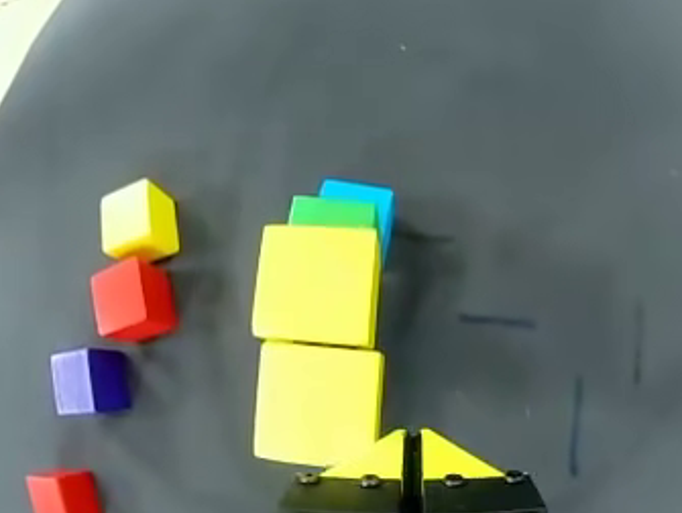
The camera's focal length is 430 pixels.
Which of the spot at pixel column 522, row 422 and the spot at pixel column 461, row 9 is the camera farther from? Use a full sentence.
=> Of the spot at pixel column 522, row 422 and the spot at pixel column 461, row 9, the camera is farther from the spot at pixel column 461, row 9.
Tell me how far it is between the spot at pixel column 461, row 9 and the spot at pixel column 440, row 414. Measure in meters. Use a full sentence.
=> The spot at pixel column 461, row 9 and the spot at pixel column 440, row 414 sit about 0.239 metres from each other.
How far does the spot at pixel column 275, row 214 lie from the point of view of this shot in meters? Use a full sentence.
=> Measured from the camera, the spot at pixel column 275, row 214 is 0.212 metres away.
In this picture, how far from the camera is the spot at pixel column 440, row 414 in meters? Use a full sentence.
=> The spot at pixel column 440, row 414 sits 0.176 metres from the camera.
